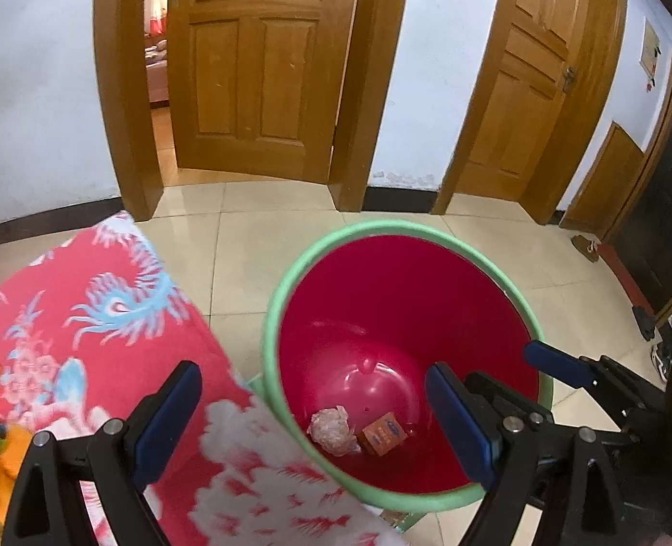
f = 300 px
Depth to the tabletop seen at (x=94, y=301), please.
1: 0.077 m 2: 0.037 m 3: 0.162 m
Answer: 3
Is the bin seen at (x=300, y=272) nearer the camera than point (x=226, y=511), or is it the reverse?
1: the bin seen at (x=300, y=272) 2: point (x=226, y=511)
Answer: 2
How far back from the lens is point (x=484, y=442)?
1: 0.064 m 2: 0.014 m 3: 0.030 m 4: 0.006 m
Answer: 1
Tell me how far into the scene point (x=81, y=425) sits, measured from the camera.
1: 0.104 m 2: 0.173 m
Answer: 1
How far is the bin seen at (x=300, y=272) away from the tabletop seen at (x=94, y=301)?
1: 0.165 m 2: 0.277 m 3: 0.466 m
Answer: 1
